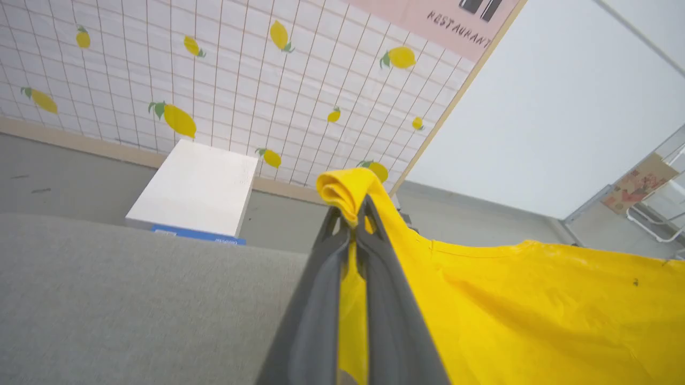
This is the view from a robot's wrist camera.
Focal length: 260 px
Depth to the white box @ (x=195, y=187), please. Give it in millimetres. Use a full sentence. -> Seen from the camera, the white box @ (x=195, y=187) lies at a depth of 648 mm.
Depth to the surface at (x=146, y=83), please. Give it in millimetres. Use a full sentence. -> Seen from the camera, the surface at (x=146, y=83) lies at a depth of 623 mm.
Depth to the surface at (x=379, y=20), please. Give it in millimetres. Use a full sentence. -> Seen from the camera, the surface at (x=379, y=20) lies at a depth of 568 mm.
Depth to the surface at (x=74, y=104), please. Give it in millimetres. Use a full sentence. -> Seen from the camera, the surface at (x=74, y=104) lies at a depth of 642 mm.
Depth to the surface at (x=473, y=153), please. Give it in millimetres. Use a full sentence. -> Seen from the camera, the surface at (x=473, y=153) lies at a depth of 1089 mm.
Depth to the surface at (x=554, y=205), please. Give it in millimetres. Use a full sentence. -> Seen from the camera, the surface at (x=554, y=205) lies at a depth of 1367 mm.
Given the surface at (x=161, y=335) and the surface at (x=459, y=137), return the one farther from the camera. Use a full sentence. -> Checking the surface at (x=161, y=335) against the surface at (x=459, y=137), the farther from the camera turns out to be the surface at (x=459, y=137).
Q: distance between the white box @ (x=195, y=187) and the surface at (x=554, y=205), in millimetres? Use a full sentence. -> distance from the white box @ (x=195, y=187) to the surface at (x=554, y=205) is roughly 1672 mm
